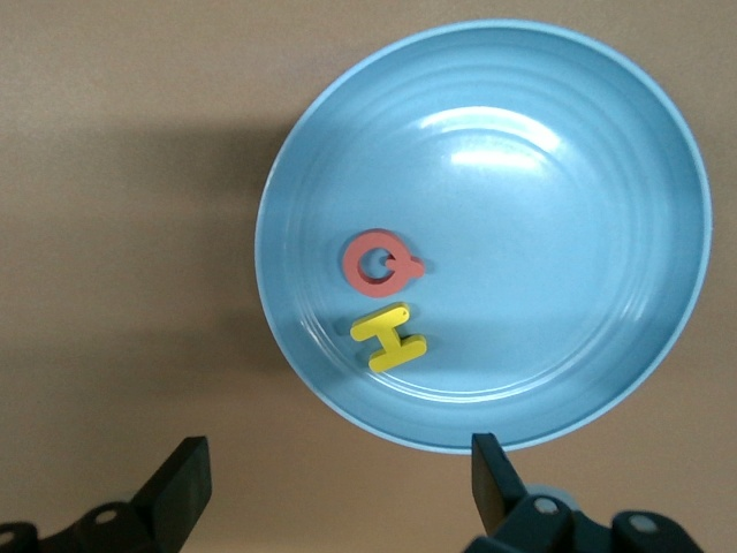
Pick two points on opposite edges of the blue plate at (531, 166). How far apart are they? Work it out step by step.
Actual size ≈ 19.3 cm
Opposite edges: (256, 236), (709, 236)
Apparent size = 709 - 256 = 453 px
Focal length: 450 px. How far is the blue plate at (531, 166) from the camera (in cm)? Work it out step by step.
Distance = focal length · actual size / apparent size = 450 · 19.3 / 453 = 19.2 cm
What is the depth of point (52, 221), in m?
0.22
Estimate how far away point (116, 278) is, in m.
0.23
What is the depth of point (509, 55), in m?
0.18
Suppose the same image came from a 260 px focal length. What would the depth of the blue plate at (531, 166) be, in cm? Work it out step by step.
Distance = focal length · actual size / apparent size = 260 · 19.3 / 453 = 11.1 cm
